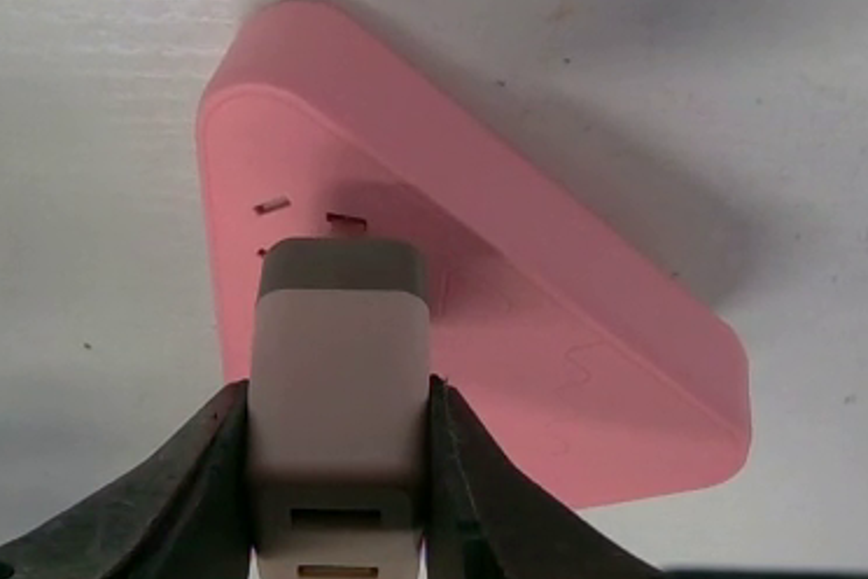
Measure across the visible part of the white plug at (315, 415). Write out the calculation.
Physical size ≈ 2.5 cm
Edges: (251, 414), (426, 419)
Size in pixels = √((426 - 251)² + (419 - 414)²) = 175 px
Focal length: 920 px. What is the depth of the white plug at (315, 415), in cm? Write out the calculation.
Depth = focal length × physical size / size in pixels = 920 × 2.5 / 175 = 13.1 cm
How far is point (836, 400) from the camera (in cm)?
25.6
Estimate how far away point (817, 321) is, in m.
0.234
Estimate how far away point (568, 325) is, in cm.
17.5
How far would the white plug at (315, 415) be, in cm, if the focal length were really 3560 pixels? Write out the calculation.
Depth = focal length × physical size / size in pixels = 3560 × 2.5 / 175 = 50.9 cm
